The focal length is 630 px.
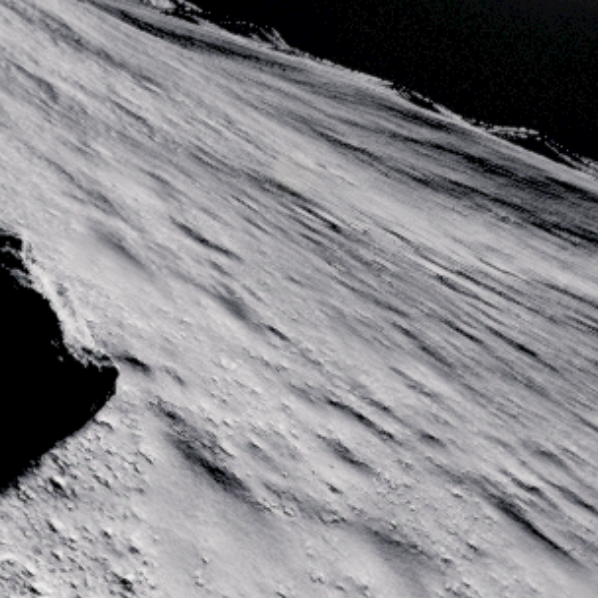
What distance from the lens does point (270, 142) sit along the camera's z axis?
2903 centimetres

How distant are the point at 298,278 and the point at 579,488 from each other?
5350 millimetres

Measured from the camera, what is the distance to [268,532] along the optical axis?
4.68 m

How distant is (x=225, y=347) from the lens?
23.6ft

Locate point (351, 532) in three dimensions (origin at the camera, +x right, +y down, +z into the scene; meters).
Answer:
(0.40, 1.93, 5.34)

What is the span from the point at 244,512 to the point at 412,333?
7.93m

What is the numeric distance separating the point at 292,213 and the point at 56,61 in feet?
31.5

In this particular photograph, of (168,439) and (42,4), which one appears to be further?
(42,4)

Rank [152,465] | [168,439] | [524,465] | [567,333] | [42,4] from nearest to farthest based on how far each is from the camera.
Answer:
[152,465]
[168,439]
[524,465]
[567,333]
[42,4]

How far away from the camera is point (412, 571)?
5.36 metres

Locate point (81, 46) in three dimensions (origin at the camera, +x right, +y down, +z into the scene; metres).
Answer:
(-9.71, -11.23, 26.70)

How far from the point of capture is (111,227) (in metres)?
8.55

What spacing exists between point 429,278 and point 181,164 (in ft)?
24.5

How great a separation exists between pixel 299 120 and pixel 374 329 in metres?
32.4

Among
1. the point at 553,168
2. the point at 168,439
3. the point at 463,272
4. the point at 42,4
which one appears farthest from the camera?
the point at 553,168

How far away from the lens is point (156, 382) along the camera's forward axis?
560 centimetres

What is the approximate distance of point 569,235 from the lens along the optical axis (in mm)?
41328

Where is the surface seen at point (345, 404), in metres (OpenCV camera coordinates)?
(0.50, 1.24, 7.64)

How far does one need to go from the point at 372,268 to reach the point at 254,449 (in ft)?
34.3

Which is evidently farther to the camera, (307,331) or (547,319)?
(547,319)

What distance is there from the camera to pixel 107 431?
180 inches

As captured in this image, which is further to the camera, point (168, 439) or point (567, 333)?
point (567, 333)

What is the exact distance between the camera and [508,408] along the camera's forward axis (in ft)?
36.1
